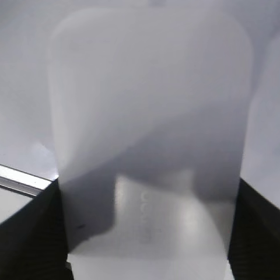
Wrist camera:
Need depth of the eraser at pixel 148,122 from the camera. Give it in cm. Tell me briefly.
The camera sees the eraser at pixel 148,122 at a depth of 9 cm.
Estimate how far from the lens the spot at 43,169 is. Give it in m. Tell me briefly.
The estimated depth of the spot at 43,169 from the camera is 0.24 m.
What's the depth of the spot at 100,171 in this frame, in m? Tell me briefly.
The camera is separated from the spot at 100,171 by 0.10 m.
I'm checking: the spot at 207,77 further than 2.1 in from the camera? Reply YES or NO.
YES.
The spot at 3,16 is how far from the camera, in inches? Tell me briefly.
In this image, the depth of the spot at 3,16 is roughly 8 in.
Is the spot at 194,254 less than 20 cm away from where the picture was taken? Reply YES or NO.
YES.
